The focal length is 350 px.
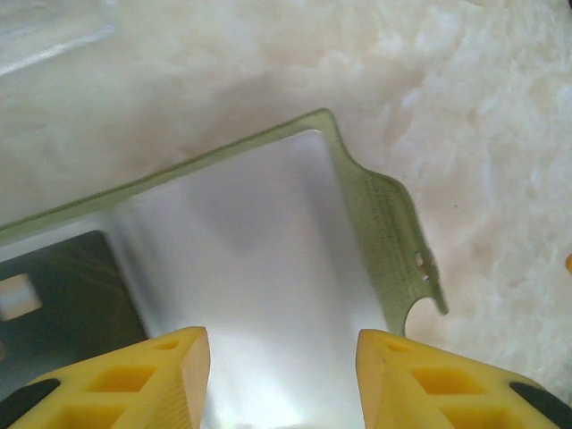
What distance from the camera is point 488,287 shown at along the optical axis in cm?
22.0

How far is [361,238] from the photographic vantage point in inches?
6.79

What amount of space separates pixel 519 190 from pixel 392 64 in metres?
0.132

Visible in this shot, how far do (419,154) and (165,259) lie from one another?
14.2 cm

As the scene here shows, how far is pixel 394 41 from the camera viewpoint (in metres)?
0.182

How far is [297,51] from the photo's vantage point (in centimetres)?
15.5

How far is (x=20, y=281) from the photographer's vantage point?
3.82 inches

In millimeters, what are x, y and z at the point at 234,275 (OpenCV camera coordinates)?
(-18, 24, 142)

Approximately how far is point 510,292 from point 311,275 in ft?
0.521

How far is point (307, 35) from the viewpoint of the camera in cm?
15.7

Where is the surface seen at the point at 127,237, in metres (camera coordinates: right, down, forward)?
(-0.054, 0.007, 0.124)

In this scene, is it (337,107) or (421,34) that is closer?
(337,107)

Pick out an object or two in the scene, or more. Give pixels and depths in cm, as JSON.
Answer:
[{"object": "open olive-green card holder", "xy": [386, 223], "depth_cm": 18.0}]

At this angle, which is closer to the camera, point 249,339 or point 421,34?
point 249,339

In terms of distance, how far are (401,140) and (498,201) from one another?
91 mm

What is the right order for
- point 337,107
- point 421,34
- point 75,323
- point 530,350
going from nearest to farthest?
point 75,323, point 337,107, point 421,34, point 530,350

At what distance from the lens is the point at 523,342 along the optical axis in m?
0.238

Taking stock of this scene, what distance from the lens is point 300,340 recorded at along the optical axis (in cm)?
15.6
